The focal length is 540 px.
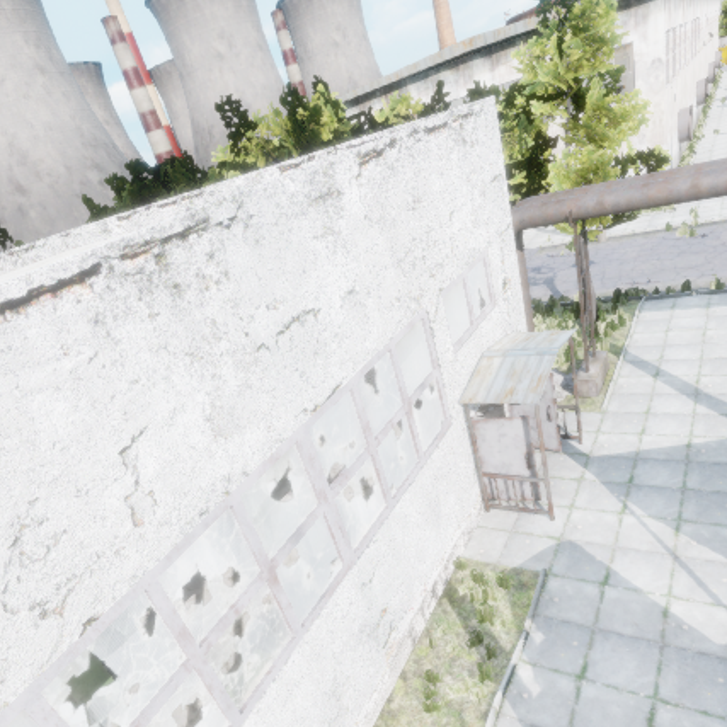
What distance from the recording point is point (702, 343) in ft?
54.5

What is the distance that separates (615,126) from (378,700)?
16431mm

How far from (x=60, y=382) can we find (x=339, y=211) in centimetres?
460

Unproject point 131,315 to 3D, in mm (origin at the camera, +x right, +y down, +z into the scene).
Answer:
(-2133, -417, 5034)

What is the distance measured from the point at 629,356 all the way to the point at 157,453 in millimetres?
15663

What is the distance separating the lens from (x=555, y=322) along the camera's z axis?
66.7 ft

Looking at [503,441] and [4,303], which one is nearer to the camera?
[4,303]

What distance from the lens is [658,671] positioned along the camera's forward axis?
25.9ft

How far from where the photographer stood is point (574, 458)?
13.2m

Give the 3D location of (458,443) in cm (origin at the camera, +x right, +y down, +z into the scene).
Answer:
(195, 168, 1112)

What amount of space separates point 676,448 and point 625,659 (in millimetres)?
5940

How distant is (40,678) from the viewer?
163 inches

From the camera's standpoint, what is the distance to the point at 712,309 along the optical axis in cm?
1847

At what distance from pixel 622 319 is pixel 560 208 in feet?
22.6

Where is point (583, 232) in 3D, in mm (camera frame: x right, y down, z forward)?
(5658, -3299, 14769)

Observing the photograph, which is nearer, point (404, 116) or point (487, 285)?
point (487, 285)

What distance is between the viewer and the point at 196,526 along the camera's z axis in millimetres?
5546

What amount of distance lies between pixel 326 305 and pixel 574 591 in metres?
6.92

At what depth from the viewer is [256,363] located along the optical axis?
6.35 metres

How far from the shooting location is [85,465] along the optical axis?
15.0 ft

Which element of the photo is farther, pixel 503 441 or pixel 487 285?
pixel 487 285

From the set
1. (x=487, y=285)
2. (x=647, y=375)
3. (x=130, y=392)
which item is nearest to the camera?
(x=130, y=392)

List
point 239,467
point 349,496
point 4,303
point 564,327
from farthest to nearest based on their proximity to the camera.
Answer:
point 564,327, point 349,496, point 239,467, point 4,303
